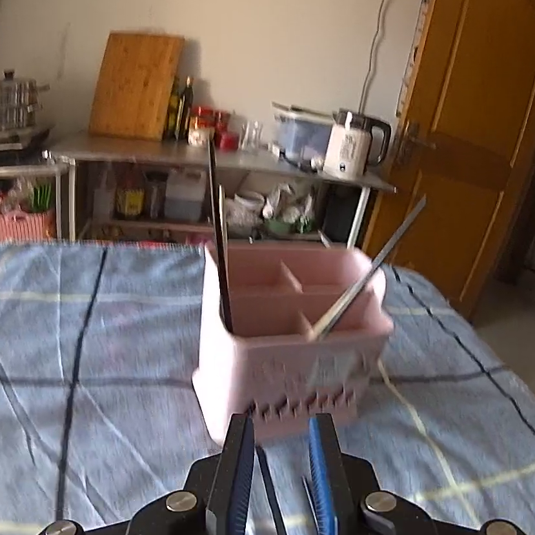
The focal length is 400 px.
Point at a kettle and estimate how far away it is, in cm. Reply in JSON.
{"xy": [348, 161], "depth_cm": 126.1}
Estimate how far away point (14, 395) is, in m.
0.298
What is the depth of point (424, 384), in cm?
44.3
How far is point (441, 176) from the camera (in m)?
1.485
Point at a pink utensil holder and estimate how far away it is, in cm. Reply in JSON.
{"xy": [266, 367], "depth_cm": 29.0}
